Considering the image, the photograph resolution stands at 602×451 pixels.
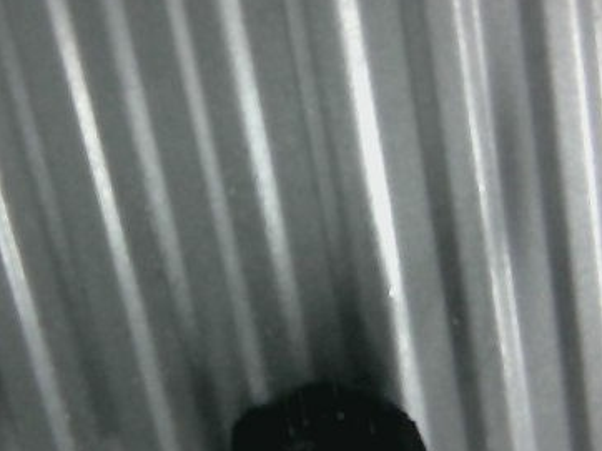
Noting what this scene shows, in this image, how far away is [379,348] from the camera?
5.92 inches

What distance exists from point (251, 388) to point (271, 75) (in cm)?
6.1

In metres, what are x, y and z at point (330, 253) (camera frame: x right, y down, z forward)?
(0.005, 0.005, 0.145)

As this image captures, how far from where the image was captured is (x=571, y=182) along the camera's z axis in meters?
0.143

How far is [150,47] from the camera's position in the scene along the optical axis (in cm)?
13.4

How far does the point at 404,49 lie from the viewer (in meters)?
0.135

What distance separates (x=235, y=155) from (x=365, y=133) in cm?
2.4

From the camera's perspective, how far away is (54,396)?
5.94 inches

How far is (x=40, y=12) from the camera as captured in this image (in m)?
0.131

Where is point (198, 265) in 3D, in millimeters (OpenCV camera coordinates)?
(-19, 7, 145)

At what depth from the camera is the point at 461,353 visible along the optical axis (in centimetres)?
15.1

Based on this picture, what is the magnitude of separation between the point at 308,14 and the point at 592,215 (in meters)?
0.065

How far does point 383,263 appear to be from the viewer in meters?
0.146

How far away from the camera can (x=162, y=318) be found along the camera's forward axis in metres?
0.147

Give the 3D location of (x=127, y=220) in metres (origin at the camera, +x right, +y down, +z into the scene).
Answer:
(-0.032, -0.001, 0.142)

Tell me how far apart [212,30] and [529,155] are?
0.062 m

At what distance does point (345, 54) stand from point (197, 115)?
1.13 inches
